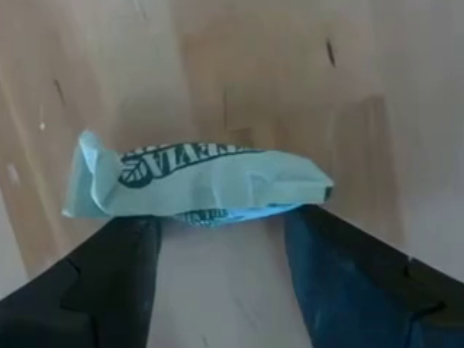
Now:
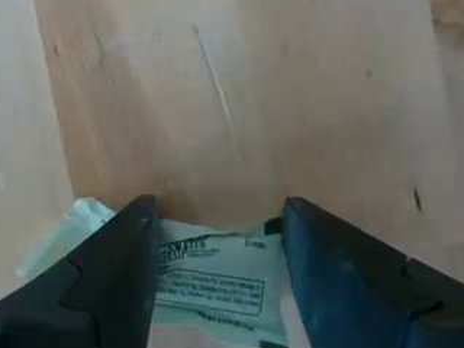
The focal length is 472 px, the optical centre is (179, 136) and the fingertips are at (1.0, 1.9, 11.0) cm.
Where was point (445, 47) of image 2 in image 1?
out of view
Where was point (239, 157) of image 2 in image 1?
[141, 18]
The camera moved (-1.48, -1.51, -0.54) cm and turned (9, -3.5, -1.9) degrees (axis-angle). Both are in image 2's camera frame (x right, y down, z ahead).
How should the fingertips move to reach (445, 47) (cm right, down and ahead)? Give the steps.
Same point in image 1: out of view, so can't triangulate
Depth ≈ 10.4 cm
Right of the camera = (x - centre x) * depth / focal length = (445 - 179) * 10.4 / 472 = 5.9 cm
Down from the camera = (y - centre y) * depth / focal length = (47 - 136) * 10.4 / 472 = -2.0 cm
From the fingertips = (right, down, depth) - fingertips = (5.9, -2.0, 10.4) - (1.0, 1.9, 11.0) = (4.9, -3.9, -0.6) cm
Is that point where the fingertips would close? no
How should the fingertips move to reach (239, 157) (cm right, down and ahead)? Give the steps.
Same point in image 1: (141, 18)
Lens distortion: small
Corrected for the turn = (141, 18) rotated by (-9, 3.5, 1.9) degrees = (173, 94)
Shift in x = 173 - 239 = -66 px
Pixels from centre = 173 - 179 = -6 px
Depth = (focal length * move right - pixels from centre * move ahead) / shift = (472 * (-1.48) - (-6) * (-0.54)) / (-66) = (-698.56 - 3.24) / (-66) = -701.8 / (-66) = 10.6 cm
Right of the camera = (x - centre x) * depth / focal length = (239 - 179) * 10.6 / 472 = 1.3 cm
Down from the camera = (y - centre y) * depth / focal length = (157 - 136) * 10.6 / 472 = 0.5 cm
From the fingertips = (right, down, depth) - fingertips = (1.3, 0.5, 10.6) - (1.0, 1.9, 11.0) = (0.3, -1.4, -0.4) cm
Is that point where the fingertips would close? maybe
